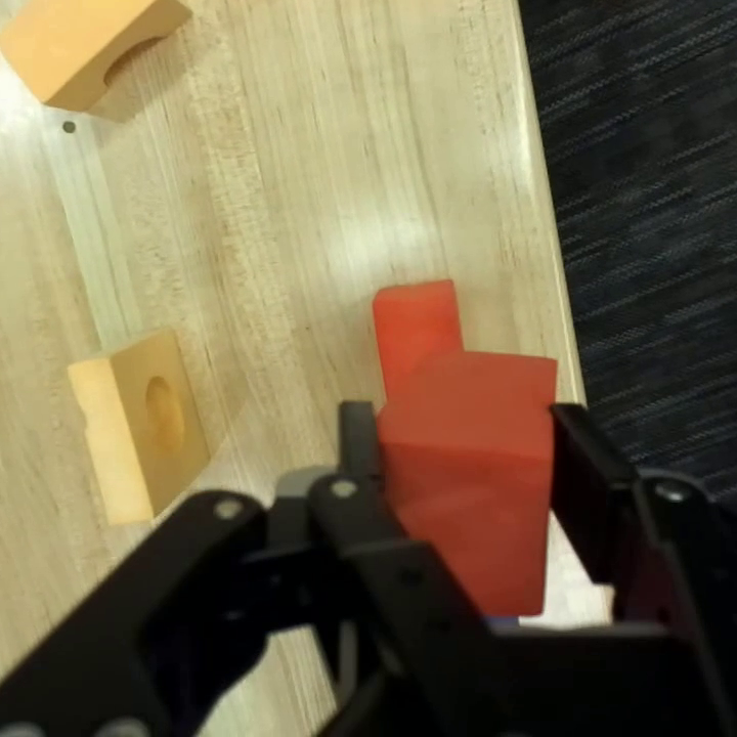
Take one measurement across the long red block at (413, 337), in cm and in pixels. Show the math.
Real size: about 3.7 cm
Edge pixels: (378, 344), (460, 330)
Size in the image = sqrt((460 - 378)^2 + (344 - 330)^2) = 83 px
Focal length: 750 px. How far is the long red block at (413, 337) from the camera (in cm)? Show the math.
Depth = focal length * real size / size in the image = 750 * 3.7 / 83 = 33.4 cm
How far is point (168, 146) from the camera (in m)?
0.370
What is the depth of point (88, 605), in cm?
9.5
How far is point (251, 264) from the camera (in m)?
0.374
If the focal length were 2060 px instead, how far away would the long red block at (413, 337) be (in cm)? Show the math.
Depth = focal length * real size / size in the image = 2060 * 3.7 / 83 = 91.8 cm
